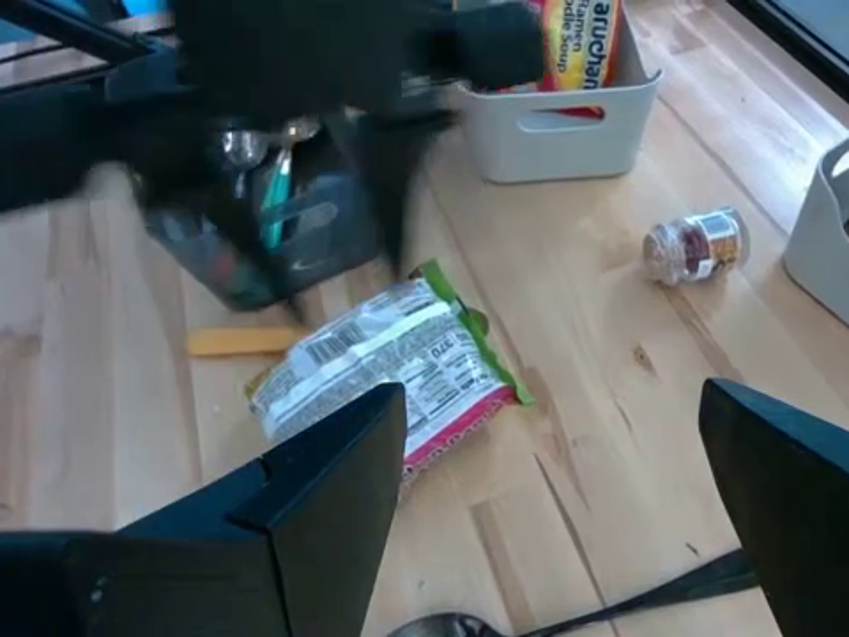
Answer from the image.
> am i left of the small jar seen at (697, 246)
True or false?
True.
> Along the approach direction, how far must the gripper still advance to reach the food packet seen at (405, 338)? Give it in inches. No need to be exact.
About 7 in along the axis.
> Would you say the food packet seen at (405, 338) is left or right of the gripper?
The answer is left.
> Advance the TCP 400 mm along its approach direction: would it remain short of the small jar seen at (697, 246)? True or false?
False.
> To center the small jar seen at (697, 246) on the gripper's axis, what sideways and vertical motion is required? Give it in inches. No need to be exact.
Move 4 in right and 1 in down.
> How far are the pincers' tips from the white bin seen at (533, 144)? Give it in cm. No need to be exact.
Something like 32 cm.
